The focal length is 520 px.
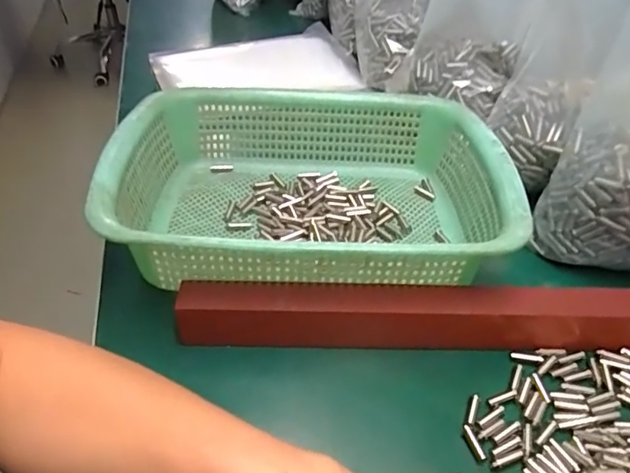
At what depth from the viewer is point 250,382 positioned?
0.356 m

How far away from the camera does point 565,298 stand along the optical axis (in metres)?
0.348

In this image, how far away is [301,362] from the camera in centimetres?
35.4

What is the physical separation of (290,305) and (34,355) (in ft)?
0.481

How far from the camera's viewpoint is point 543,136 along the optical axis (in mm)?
451

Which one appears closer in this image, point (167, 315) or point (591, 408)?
point (591, 408)

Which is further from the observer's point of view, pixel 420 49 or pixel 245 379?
pixel 420 49

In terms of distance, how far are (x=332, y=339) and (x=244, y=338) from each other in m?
0.060

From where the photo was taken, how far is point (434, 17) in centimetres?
51.5

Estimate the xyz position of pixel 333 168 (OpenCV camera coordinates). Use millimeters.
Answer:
(18, -66, 504)

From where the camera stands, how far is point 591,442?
0.998 ft

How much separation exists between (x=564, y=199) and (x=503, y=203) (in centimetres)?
6.8

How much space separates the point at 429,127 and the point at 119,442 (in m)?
0.368

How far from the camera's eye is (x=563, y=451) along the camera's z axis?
30.2 cm

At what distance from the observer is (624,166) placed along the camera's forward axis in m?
0.369

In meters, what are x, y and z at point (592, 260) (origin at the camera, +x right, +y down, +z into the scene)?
(0.219, 0.019, 0.410)

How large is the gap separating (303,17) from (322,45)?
0.193 m

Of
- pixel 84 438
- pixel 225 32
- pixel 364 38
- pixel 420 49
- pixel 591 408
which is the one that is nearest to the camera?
pixel 84 438

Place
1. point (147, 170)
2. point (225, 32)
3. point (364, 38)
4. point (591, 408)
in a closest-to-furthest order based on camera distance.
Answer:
1. point (591, 408)
2. point (147, 170)
3. point (364, 38)
4. point (225, 32)

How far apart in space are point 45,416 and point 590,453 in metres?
0.297

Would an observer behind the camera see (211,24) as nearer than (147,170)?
No

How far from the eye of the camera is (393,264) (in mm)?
340

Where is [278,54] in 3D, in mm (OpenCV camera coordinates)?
(-48, -241, 687)
